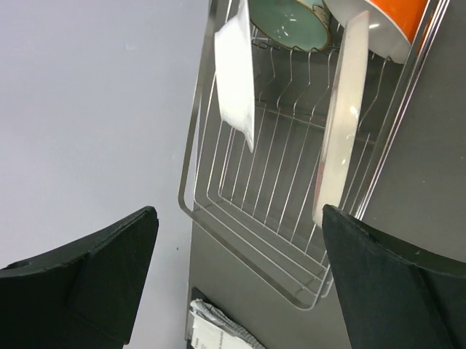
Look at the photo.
Right now, the dish rack at x=253, y=198 is 400 mm from the gripper tips.
The arm's lateral step to align the jaws with the white plate at x=352, y=65 is 83 mm to the right.
Projected onto the approach axis, the distance from the fingertips to the white plate at x=352, y=65 comes to 115 mm.
